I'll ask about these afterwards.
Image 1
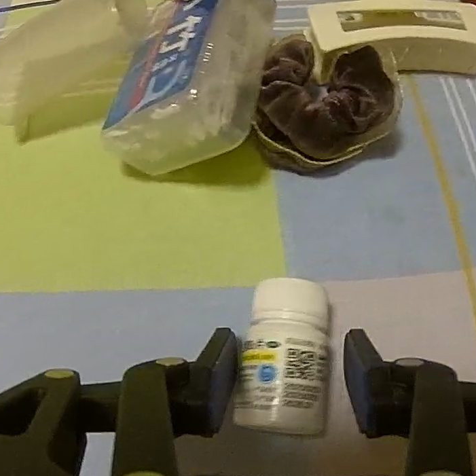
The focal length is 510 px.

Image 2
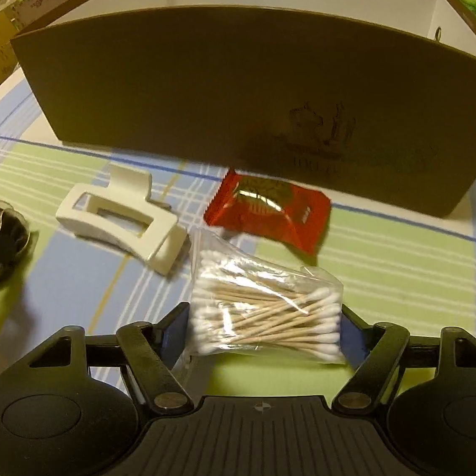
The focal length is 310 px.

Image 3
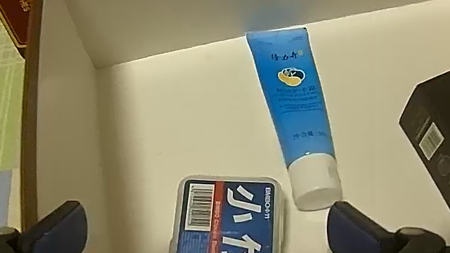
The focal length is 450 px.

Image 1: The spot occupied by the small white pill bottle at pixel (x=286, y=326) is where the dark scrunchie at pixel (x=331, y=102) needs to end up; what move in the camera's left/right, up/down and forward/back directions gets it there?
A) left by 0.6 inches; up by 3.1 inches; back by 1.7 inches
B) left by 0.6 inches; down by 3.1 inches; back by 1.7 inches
B
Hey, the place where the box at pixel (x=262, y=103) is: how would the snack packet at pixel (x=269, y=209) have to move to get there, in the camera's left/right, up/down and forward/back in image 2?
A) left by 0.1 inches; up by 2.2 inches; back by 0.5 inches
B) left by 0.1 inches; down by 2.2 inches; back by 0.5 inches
A
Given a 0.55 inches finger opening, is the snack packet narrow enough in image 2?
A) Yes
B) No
B
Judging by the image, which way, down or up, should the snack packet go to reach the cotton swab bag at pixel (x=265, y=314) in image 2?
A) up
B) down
B
